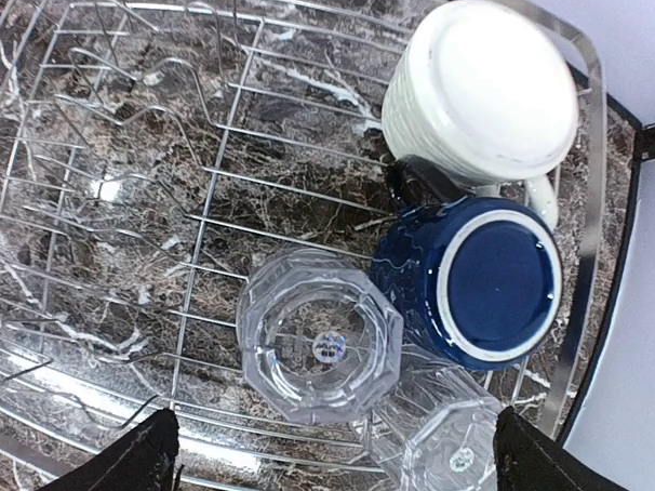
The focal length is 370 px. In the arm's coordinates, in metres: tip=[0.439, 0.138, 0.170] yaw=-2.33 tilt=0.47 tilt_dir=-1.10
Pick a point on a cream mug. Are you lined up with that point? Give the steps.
Cream mug: pixel (481, 93)
Going straight down, the gripper lands at: (317, 381)
Error right in the image ~ 0.078 m
Error up in the image ~ 0.125 m
Image right, in the arm's axes = (cos(yaw), sin(yaw)) = (cos(-2.33), sin(-2.33)) = (-0.688, -0.725)
Image up, in the arm's axes = (-sin(yaw), cos(yaw)) = (0.725, -0.688)
Move = error right * image right + error up * image up = 0.078 * (-0.688, -0.725) + 0.125 * (0.725, -0.688) = (0.037, -0.143) m
New position = tip + move = (0.439, 0.138) + (0.037, -0.143) = (0.476, -0.005) m
Distance to move = sqrt(0.037**2 + (-0.143)**2) = 0.148 m
Lined up (within 0.02 m)? 0.148 >= 0.02, so no
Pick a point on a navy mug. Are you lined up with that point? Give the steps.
Navy mug: pixel (481, 277)
Going straight down, the gripper lands at: (317, 381)
Error right in the image ~ 0.074 m
Error up in the image ~ 0.040 m
Image right, in the arm's axes = (cos(yaw), sin(yaw)) = (cos(-2.33), sin(-2.33)) = (-0.688, -0.725)
Image up, in the arm's axes = (-sin(yaw), cos(yaw)) = (0.725, -0.688)
Move = error right * image right + error up * image up = 0.074 * (-0.688, -0.725) + 0.040 * (0.725, -0.688) = (-0.022, -0.081) m
New position = tip + move = (0.439, 0.138) + (-0.022, -0.081) = (0.417, 0.057) m
Distance to move = sqrt((-0.022)**2 + (-0.081)**2) = 0.084 m
Lined up (within 0.02 m)? 0.084 >= 0.02, so no
